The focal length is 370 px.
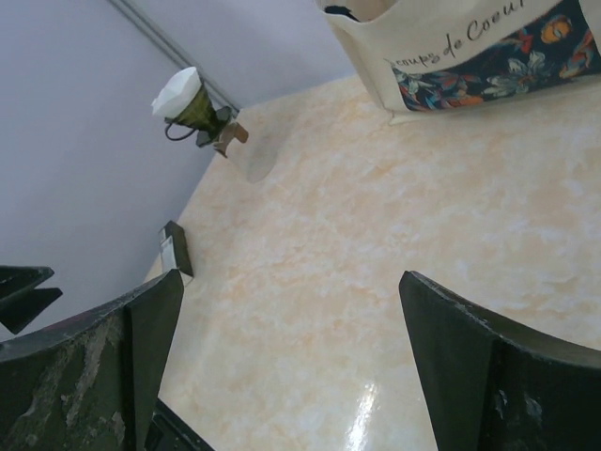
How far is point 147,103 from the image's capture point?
907 millimetres

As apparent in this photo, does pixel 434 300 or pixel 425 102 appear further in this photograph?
pixel 425 102

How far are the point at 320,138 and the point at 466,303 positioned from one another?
63.0 centimetres

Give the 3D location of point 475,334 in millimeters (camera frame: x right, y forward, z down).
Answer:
(42, 89, 26)

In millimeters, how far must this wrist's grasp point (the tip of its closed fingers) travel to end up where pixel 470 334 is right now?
75

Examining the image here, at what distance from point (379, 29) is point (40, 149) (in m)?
0.75

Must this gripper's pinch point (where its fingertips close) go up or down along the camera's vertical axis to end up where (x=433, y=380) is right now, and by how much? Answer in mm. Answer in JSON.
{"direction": "down", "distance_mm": 27}

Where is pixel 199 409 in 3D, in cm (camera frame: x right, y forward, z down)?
(-15.0, 54.3, 26.8)

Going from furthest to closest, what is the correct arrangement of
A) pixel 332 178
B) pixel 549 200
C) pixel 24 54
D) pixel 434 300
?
pixel 24 54 > pixel 332 178 > pixel 549 200 > pixel 434 300

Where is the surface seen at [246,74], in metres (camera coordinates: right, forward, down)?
(-0.135, 0.915, -0.384)

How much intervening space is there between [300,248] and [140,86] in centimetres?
62.6

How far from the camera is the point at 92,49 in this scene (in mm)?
816

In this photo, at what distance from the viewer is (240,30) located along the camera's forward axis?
789 millimetres

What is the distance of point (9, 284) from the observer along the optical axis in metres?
0.45

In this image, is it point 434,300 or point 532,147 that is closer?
point 434,300

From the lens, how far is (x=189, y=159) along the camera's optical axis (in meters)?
0.99

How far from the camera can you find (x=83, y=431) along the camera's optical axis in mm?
79

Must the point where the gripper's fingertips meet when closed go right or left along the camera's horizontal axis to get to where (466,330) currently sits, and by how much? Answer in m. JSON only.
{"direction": "right", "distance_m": 0.046}

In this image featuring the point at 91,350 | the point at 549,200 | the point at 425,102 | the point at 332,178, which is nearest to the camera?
the point at 91,350

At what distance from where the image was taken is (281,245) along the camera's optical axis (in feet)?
2.02

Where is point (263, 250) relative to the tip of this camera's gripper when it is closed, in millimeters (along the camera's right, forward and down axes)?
(-61, 494, 18)

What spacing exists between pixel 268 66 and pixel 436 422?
0.87 m

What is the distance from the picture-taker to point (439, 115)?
54.1 centimetres

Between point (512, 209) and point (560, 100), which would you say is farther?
point (560, 100)

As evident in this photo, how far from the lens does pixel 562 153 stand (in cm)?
39.5

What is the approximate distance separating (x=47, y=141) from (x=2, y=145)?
7.7cm

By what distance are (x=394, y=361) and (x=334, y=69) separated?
618 millimetres
